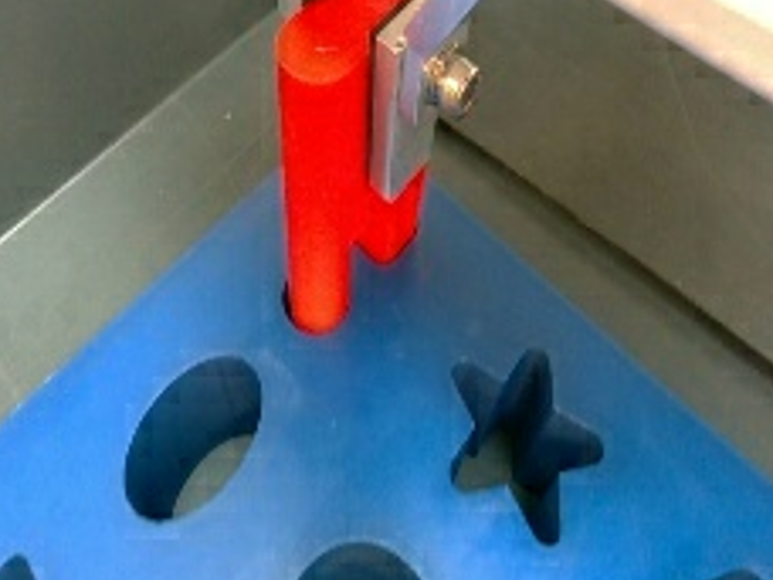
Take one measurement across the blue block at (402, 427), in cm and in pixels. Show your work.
Actual span ≈ 21.4 cm
Endpoints: (1, 427), (703, 427)
Apparent span = 703 - 1 = 702 px
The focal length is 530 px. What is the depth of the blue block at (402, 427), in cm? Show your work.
Depth = focal length × actual span / apparent span = 530 × 21.4 / 702 = 16.2 cm
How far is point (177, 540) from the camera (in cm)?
14.5
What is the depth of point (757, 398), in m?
0.215
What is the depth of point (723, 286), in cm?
22.0
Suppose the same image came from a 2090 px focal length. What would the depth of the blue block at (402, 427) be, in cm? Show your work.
Depth = focal length × actual span / apparent span = 2090 × 21.4 / 702 = 63.7 cm
